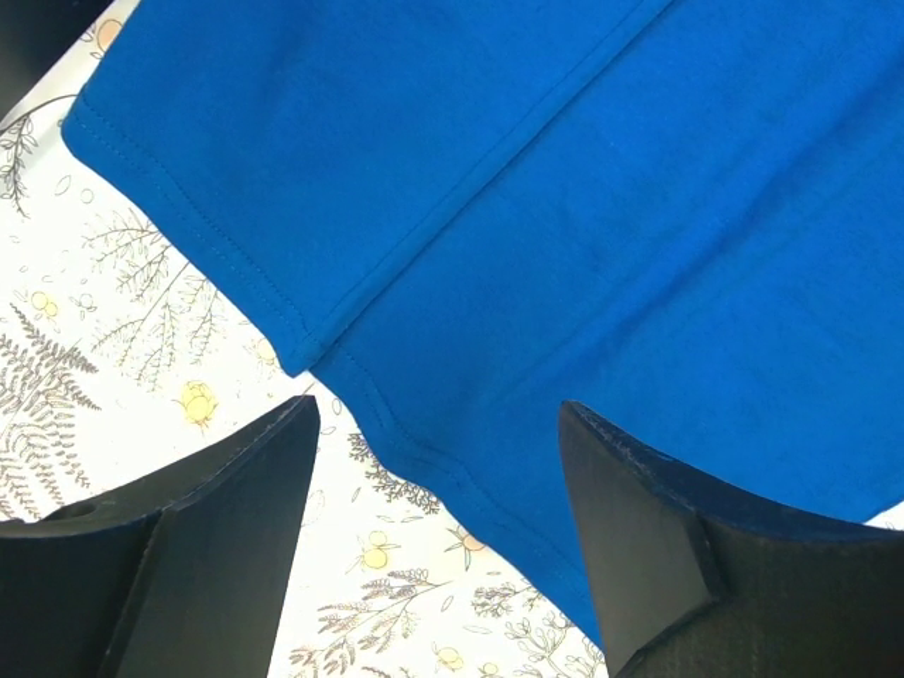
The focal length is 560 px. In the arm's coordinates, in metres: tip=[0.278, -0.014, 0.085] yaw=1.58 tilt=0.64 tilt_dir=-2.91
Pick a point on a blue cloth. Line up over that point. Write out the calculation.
Blue cloth: pixel (485, 212)
Where the gripper would land: (466, 346)
Error right in the image ≈ 0.006 m
Error up in the image ≈ 0.051 m
Image right, in the arm's axes = (cos(yaw), sin(yaw)) = (cos(1.58), sin(1.58)) = (-0.009, 1.000)
Image up, in the arm's axes = (-sin(yaw), cos(yaw)) = (-1.000, -0.009)
Move = error right × image right + error up × image up = 0.006 × (-0.009, 1.000) + 0.051 × (-1.000, -0.009) = (-0.051, 0.006) m
New position = tip + move = (0.278, -0.014) + (-0.051, 0.006) = (0.227, -0.008) m
Distance to move = √((-0.051)² + 0.006²) = 0.051 m
Lined up before moving (within 0.02 m)? 0.051 ≥ 0.02, so no
